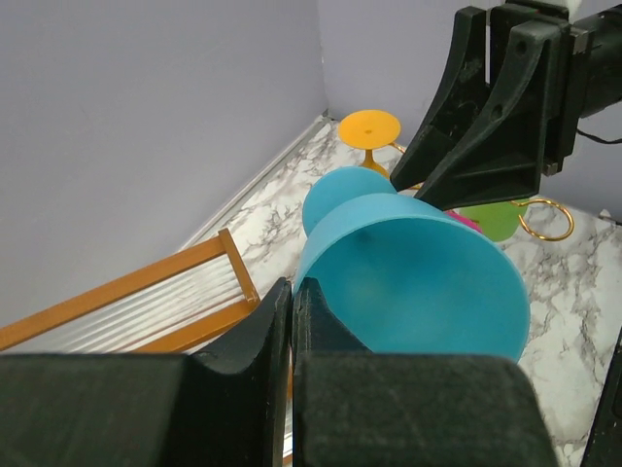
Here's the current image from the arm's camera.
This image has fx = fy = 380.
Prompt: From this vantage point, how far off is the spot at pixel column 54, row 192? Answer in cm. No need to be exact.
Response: 54

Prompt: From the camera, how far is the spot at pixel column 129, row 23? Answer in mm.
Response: 523

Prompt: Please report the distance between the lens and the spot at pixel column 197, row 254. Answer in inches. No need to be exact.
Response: 15

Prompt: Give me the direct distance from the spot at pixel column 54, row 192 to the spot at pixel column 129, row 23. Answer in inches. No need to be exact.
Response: 10

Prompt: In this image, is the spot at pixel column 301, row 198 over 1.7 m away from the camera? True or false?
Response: False

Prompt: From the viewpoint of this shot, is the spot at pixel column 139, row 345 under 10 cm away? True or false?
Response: False

